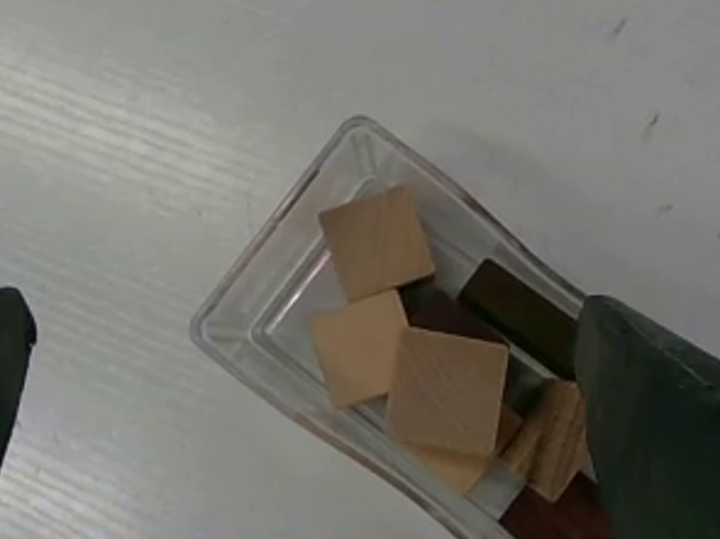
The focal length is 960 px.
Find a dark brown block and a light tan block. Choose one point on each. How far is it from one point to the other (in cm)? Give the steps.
Dark brown block: pixel (538, 328), depth ≈ 29.1 cm
Light tan block: pixel (374, 235), depth ≈ 30.2 cm
Difference across the image ≈ 5.6 cm
Depth difference = 30.2 − 29.1 = 1.1 cm
Distance = √(difference across the image² + depth difference²) = √(5.6² + 1.1²) = 5.7 cm
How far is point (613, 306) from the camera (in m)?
0.14
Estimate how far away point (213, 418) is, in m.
0.33
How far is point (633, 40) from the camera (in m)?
0.34
